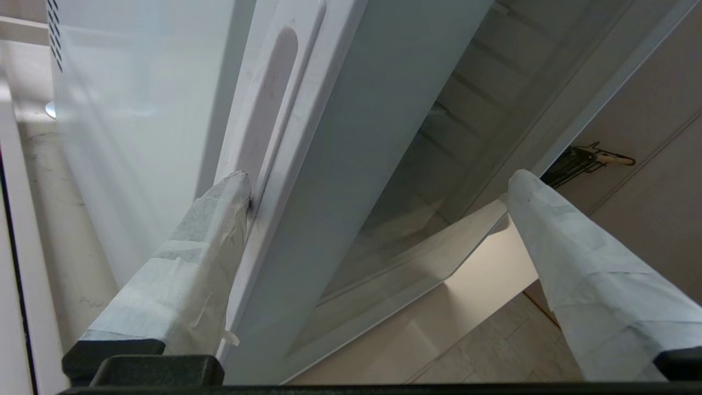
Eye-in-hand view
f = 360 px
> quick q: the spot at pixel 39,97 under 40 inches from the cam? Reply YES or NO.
YES
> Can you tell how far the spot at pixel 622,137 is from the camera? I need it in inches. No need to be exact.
Its depth is about 62 inches.
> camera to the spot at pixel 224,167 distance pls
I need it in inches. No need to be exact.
Looks like 7 inches.
